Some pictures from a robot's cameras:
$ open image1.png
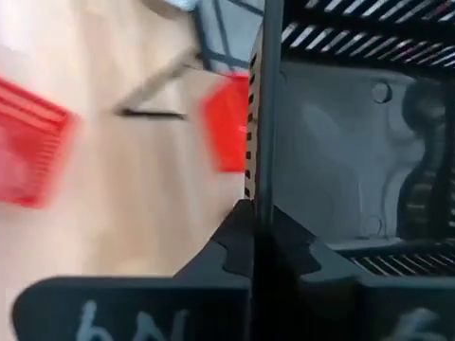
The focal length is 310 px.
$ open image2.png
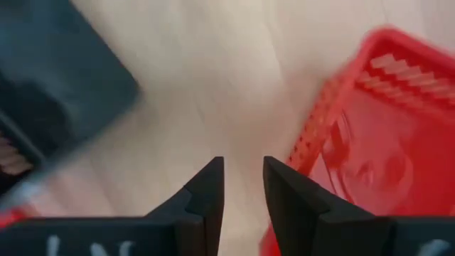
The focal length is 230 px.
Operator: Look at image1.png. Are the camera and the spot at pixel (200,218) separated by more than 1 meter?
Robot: No
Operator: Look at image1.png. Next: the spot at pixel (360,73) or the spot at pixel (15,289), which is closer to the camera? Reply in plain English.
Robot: The spot at pixel (360,73), I think.
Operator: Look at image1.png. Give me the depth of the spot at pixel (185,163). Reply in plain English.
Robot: Its depth is about 0.543 meters.
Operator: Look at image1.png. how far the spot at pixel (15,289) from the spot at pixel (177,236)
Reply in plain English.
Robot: Approximately 0.231 meters.
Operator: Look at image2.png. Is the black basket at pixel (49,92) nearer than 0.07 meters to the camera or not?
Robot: No
